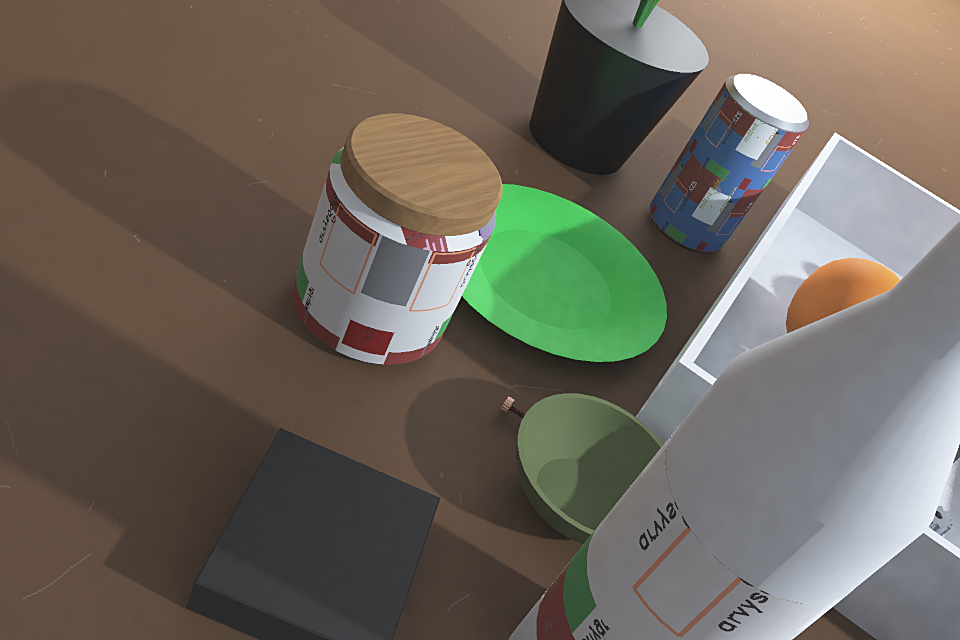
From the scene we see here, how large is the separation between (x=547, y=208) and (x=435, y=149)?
0.197 meters

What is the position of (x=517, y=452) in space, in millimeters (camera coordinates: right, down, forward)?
(19, 65, 456)

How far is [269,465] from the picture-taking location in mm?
406

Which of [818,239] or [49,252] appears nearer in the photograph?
[49,252]

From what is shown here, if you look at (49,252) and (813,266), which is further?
(813,266)

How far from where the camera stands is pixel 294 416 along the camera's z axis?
459 millimetres

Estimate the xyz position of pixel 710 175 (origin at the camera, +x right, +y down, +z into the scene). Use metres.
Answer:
(0.165, -0.104, 0.662)

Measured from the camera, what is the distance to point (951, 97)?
3.992 feet

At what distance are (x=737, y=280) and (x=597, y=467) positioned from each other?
0.147 metres

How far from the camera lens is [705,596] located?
296 mm

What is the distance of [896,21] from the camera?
1382mm

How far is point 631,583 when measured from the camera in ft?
1.043

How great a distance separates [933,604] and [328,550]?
308 mm

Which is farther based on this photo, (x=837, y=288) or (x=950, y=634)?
(x=837, y=288)

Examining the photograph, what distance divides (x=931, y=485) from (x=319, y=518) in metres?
0.242

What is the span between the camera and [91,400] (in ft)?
1.388

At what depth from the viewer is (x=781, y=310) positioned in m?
0.688
